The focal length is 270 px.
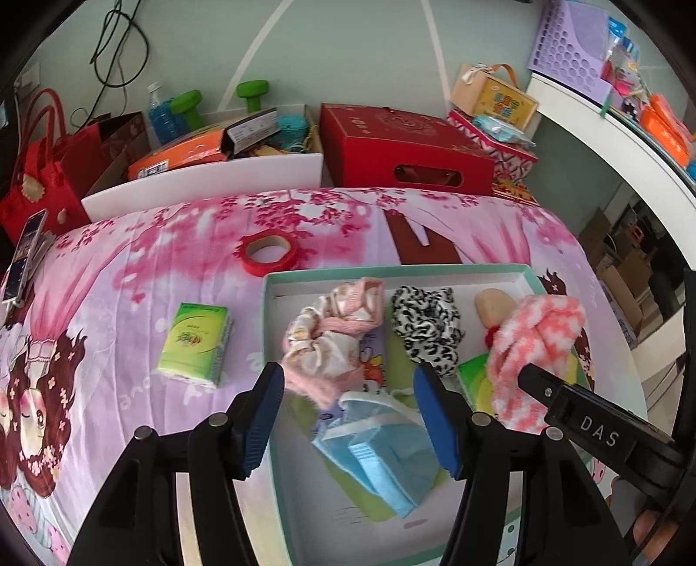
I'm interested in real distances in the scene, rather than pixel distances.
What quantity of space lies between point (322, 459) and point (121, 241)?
339 millimetres

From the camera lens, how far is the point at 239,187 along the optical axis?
12.96 inches

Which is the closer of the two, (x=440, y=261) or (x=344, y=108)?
(x=440, y=261)

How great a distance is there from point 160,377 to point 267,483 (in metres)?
0.12

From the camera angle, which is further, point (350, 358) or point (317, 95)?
point (317, 95)

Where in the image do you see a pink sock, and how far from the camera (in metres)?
(335, 331), 0.179 metres

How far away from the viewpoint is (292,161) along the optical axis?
1.066 ft

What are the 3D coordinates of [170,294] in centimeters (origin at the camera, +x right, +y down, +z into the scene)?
(-17.1, -0.5, 21.9)

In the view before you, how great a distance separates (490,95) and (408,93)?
0.21 meters

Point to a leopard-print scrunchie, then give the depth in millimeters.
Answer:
[429, 329], 187 millimeters

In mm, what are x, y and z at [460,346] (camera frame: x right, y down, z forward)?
(103, 42, 225)

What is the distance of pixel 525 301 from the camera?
17.8cm

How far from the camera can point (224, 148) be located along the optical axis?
0.927 ft

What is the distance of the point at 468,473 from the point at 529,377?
0.11 metres

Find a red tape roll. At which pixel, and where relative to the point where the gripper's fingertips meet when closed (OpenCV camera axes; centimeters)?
(270, 253), offset (-7.8, -8.3, 13.5)

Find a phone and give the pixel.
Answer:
(24, 257)

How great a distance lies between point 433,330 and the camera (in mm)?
181

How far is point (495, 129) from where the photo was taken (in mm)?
436

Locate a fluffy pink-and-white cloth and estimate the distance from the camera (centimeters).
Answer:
[531, 344], 16.5 centimeters

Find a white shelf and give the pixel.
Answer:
(609,126)

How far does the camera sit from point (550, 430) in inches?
2.42

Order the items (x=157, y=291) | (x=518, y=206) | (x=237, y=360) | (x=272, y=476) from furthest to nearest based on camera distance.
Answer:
(x=518, y=206), (x=157, y=291), (x=237, y=360), (x=272, y=476)

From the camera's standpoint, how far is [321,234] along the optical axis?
287 millimetres
